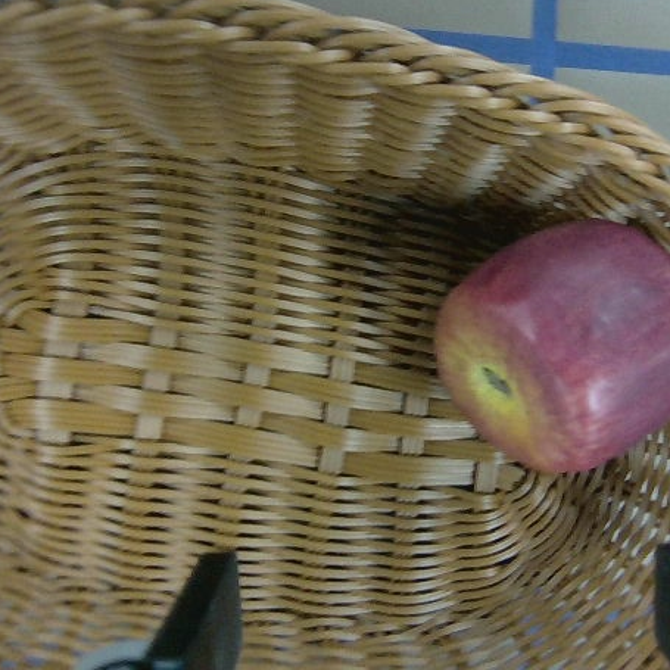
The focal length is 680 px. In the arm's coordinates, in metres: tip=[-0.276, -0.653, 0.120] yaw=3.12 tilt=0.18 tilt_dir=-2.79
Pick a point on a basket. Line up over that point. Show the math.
Basket: pixel (206, 202)
Going straight down, the gripper lands at: (379, 460)
Error right in the image ≈ -0.061 m
Error up in the image ≈ 0.098 m
Image right, in the arm's axes = (cos(yaw), sin(yaw)) = (cos(3.12), sin(3.12)) = (-1.000, 0.022)
Image up, in the arm's axes = (-sin(yaw), cos(yaw)) = (-0.022, -1.000)
Move = error right · image right + error up · image up = -0.061 · (-1.000, 0.022) + 0.098 · (-0.022, -1.000) = (0.059, -0.099) m
New position = tip + move = (-0.276, -0.653) + (0.059, -0.099) = (-0.217, -0.752) m
Distance to move = √(0.059² + (-0.099)²) = 0.115 m
Lined up before moving (within 0.02 m)? 0.115 ≥ 0.02, so no
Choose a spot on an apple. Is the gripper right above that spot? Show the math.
Apple: pixel (573, 342)
Going straight down, the gripper lands at: (379, 460)
Error right in the image ≈ 0.049 m
Error up in the image ≈ 0.048 m
Image right, in the arm's axes = (cos(yaw), sin(yaw)) = (cos(3.12), sin(3.12)) = (-1.000, 0.022)
Image up, in the arm's axes = (-sin(yaw), cos(yaw)) = (-0.022, -1.000)
Move = error right · image right + error up · image up = 0.049 · (-1.000, 0.022) + 0.048 · (-0.022, -1.000) = (-0.050, -0.047) m
New position = tip + move = (-0.276, -0.653) + (-0.050, -0.047) = (-0.326, -0.700) m
Distance to move = √((-0.050)² + (-0.047)²) = 0.069 m
Lined up (within 0.02 m)? 0.069 ≥ 0.02, so no
